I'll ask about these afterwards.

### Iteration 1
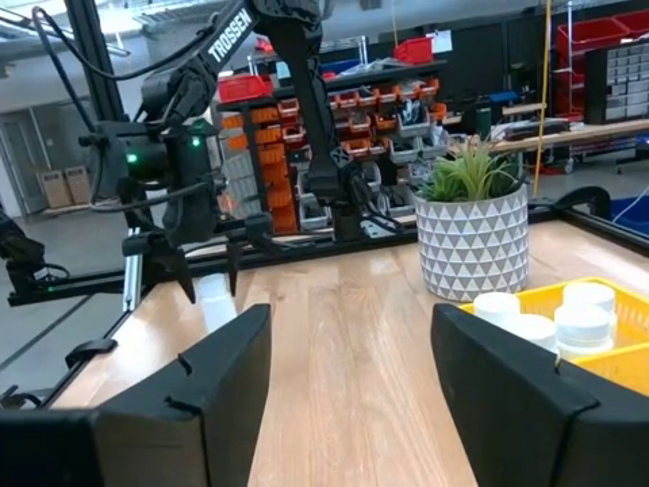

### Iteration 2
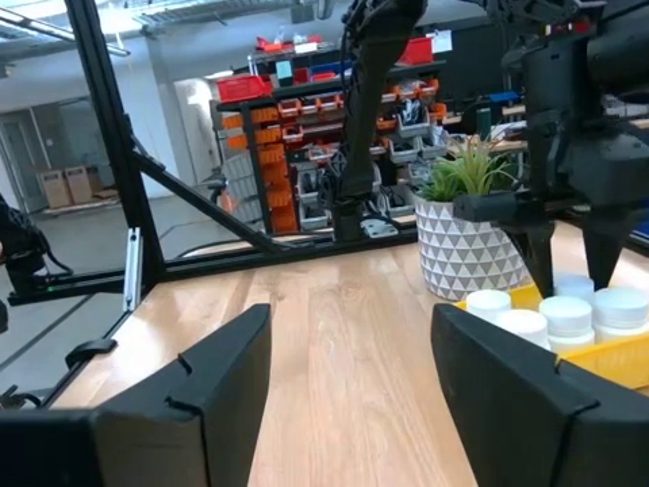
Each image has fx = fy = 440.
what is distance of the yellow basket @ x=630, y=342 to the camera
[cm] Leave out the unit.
32
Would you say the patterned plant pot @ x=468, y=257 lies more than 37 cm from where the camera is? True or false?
True.
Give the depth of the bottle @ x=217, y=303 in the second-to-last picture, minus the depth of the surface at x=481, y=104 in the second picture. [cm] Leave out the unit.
-288
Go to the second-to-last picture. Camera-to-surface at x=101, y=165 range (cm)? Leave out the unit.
45
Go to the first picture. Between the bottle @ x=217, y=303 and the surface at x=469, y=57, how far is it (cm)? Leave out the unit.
425
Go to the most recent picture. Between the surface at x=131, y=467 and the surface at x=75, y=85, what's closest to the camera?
surface at x=131, y=467
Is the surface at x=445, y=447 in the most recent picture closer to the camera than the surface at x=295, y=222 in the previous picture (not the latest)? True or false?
True.
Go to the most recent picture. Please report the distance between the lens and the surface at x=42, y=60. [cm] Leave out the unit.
462
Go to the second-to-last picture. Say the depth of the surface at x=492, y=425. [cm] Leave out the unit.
8
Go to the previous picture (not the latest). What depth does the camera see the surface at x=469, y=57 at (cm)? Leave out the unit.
409
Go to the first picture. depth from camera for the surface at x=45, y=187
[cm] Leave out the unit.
478
